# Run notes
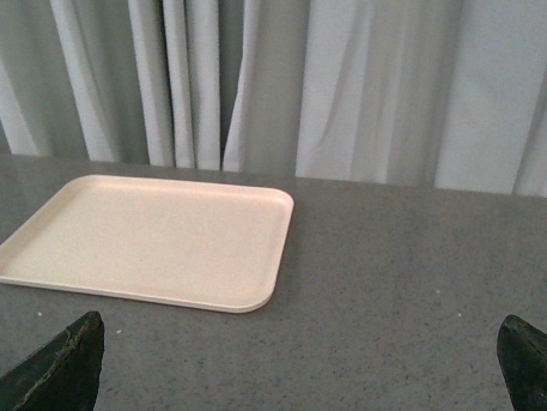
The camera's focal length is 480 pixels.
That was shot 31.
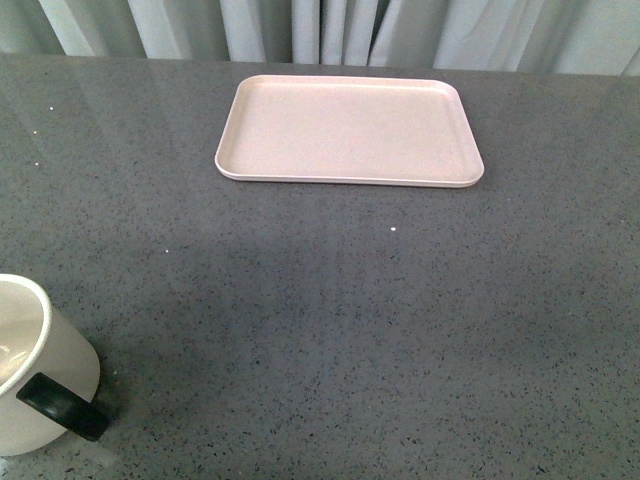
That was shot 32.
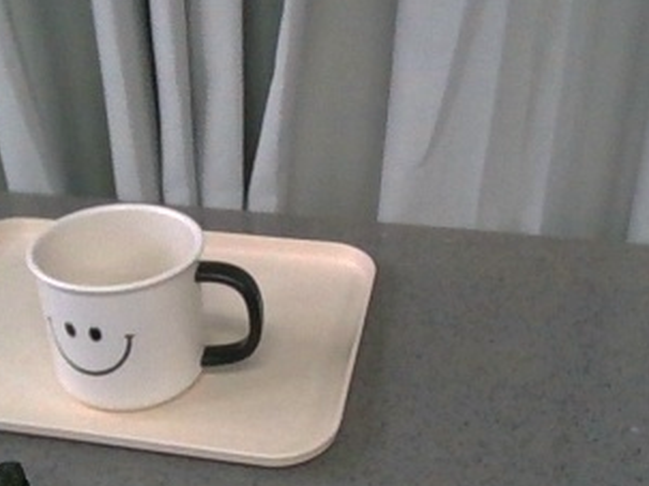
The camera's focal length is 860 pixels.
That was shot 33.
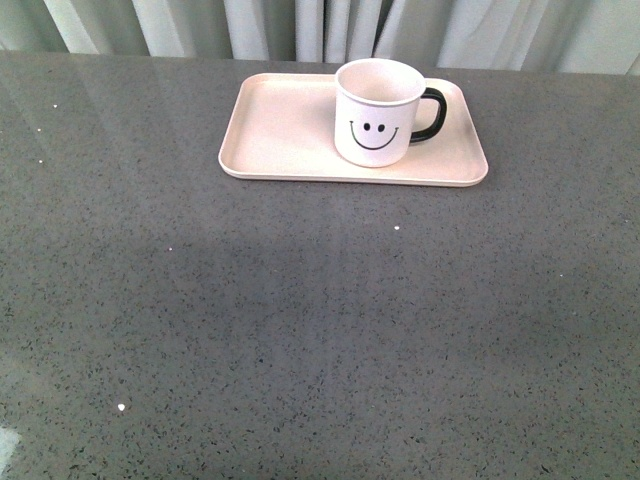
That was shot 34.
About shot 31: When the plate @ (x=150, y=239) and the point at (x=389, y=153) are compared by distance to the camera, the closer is the plate @ (x=150, y=239).
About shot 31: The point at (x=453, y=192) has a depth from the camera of 659 millimetres.
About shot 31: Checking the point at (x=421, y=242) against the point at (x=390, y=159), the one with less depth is the point at (x=421, y=242).
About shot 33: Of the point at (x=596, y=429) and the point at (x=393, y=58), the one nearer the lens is the point at (x=596, y=429).
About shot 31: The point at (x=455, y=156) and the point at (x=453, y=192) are 58 millimetres apart.
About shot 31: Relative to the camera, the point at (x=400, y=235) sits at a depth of 565 millimetres.
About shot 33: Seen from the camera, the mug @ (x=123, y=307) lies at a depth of 430 millimetres.
